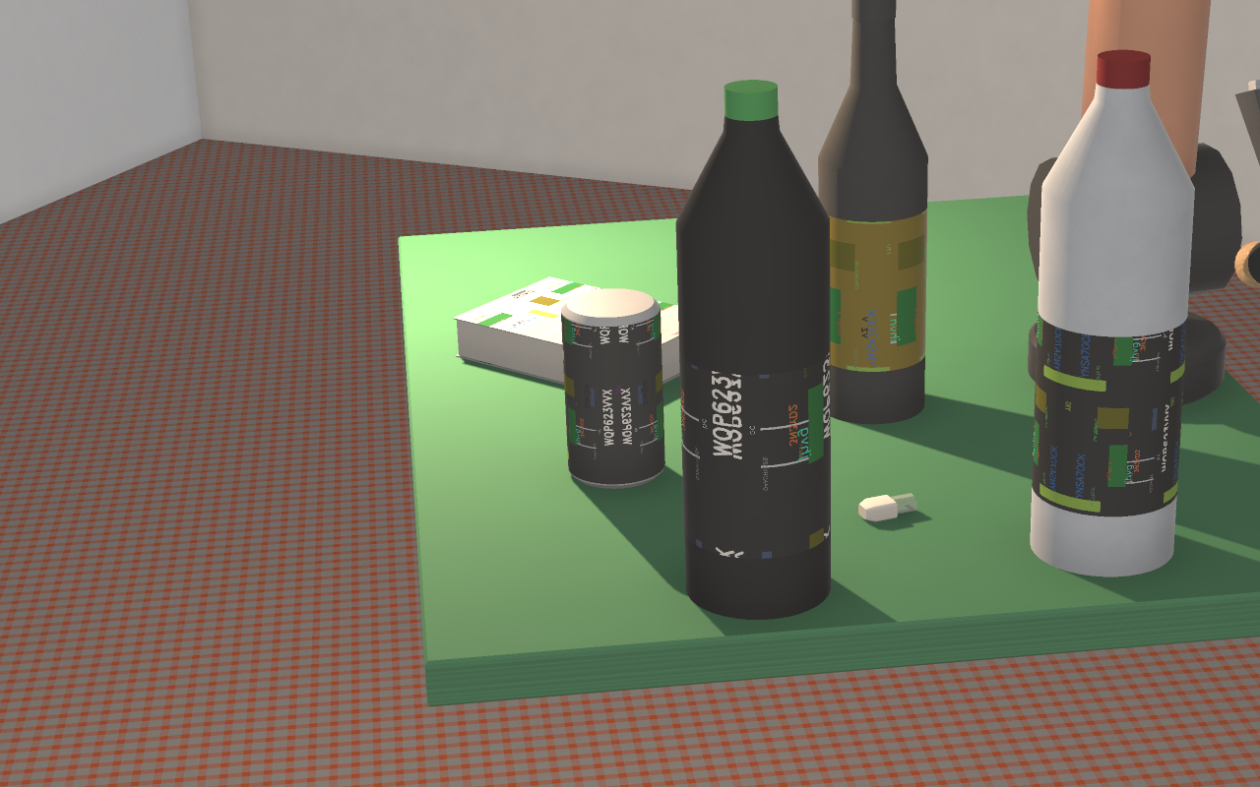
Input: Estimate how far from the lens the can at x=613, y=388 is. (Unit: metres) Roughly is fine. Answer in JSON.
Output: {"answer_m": 1.5}
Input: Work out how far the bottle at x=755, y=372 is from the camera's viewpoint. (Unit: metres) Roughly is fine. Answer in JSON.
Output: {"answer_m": 1.3}
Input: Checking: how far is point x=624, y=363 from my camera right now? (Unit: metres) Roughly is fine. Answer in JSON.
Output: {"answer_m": 1.5}
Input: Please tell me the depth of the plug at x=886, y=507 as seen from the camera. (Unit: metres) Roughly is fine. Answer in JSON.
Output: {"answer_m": 1.5}
